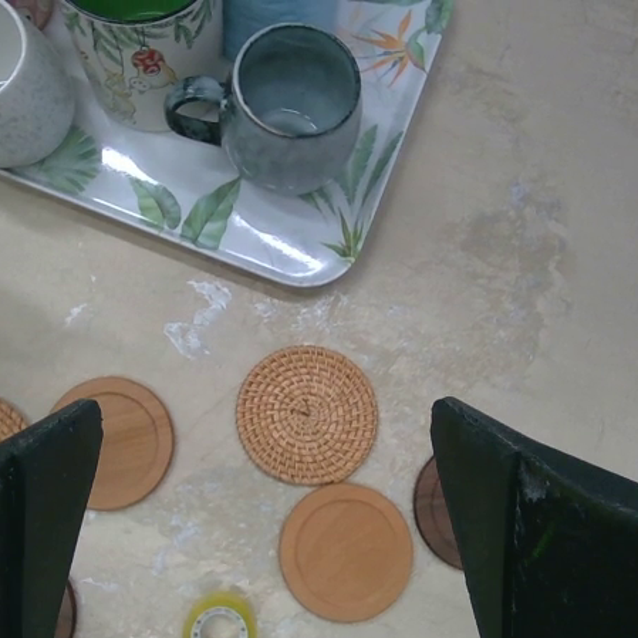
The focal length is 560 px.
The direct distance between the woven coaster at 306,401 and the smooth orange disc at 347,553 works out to 4.2 in.
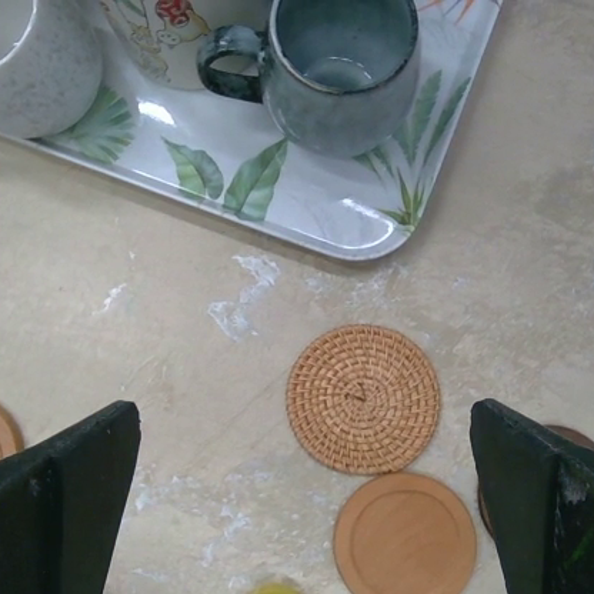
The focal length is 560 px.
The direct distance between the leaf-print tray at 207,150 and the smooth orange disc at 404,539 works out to 11.4 in.
